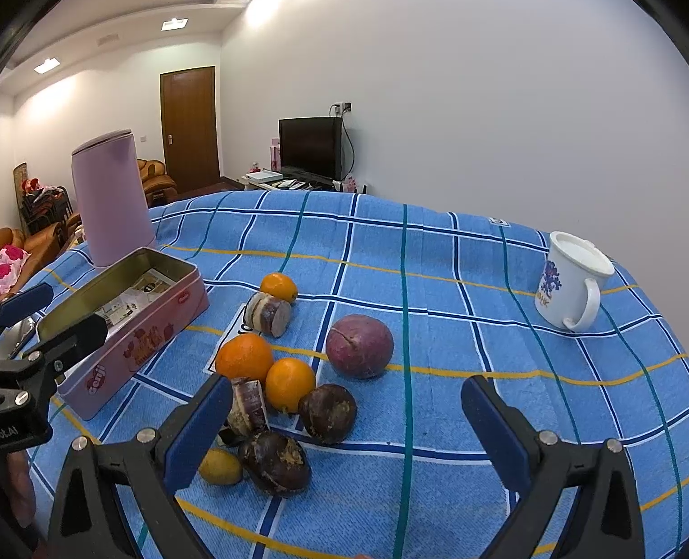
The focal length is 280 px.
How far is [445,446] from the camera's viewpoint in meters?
0.156

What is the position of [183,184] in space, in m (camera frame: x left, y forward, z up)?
(2.498, 3.601, 1.518)

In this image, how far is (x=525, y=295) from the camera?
32.1 centimetres

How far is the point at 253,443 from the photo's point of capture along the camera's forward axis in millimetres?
126

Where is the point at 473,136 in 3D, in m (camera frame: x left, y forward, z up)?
(-0.611, 1.098, 0.698)

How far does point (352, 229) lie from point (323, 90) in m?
1.887

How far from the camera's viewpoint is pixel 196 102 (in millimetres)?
3113

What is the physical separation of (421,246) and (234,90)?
378.6 cm

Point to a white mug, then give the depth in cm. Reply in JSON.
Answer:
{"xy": [573, 280], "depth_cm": 23.1}

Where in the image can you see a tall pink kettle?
[113,204]

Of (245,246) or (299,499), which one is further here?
(245,246)

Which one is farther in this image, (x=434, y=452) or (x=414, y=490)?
(x=434, y=452)

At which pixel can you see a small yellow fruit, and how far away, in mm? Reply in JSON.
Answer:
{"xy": [220, 467], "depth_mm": 124}

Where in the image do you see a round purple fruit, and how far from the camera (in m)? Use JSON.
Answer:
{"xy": [360, 346], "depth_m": 0.187}

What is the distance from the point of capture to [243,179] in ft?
7.589

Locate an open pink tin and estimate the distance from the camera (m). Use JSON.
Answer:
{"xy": [131, 321], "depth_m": 0.189}

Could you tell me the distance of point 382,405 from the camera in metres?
0.186

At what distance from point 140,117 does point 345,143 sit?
340.8 cm

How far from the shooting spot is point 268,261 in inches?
14.39

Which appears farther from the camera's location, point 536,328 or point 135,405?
point 536,328

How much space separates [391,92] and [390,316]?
61.42 inches

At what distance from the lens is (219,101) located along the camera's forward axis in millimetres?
3292
